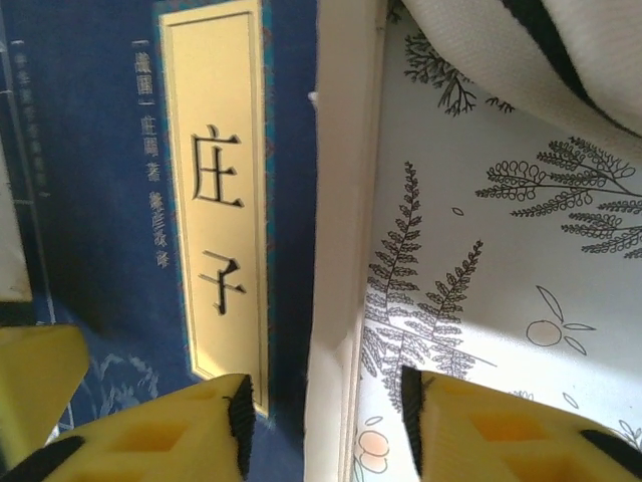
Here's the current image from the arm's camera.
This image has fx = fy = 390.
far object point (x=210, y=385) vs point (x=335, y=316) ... Point (x=335, y=316).
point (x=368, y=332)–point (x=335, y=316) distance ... 1.5cm.
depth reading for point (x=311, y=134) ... 9.8cm.
